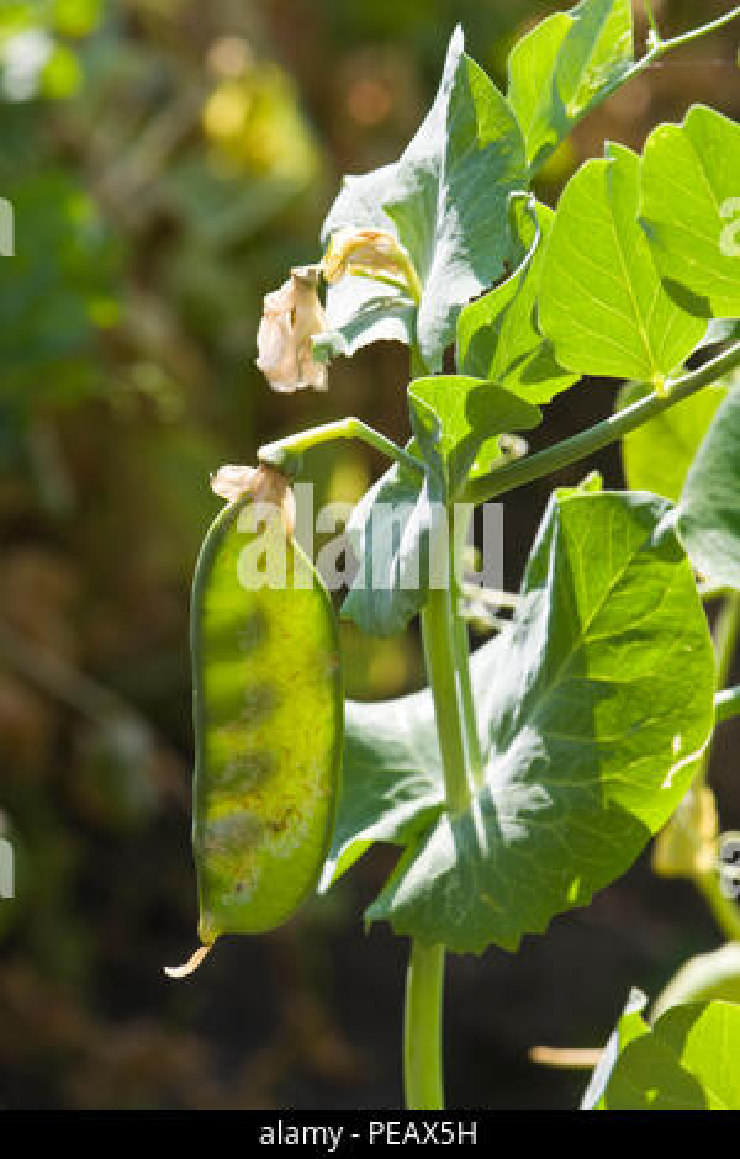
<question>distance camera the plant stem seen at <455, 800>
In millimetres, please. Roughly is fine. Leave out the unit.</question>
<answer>362</answer>
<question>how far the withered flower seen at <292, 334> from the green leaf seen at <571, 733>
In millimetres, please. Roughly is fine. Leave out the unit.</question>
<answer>69</answer>
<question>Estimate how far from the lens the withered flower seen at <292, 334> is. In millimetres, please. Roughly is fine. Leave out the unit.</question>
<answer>328</answer>
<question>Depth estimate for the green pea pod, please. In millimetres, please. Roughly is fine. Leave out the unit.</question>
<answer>326</answer>
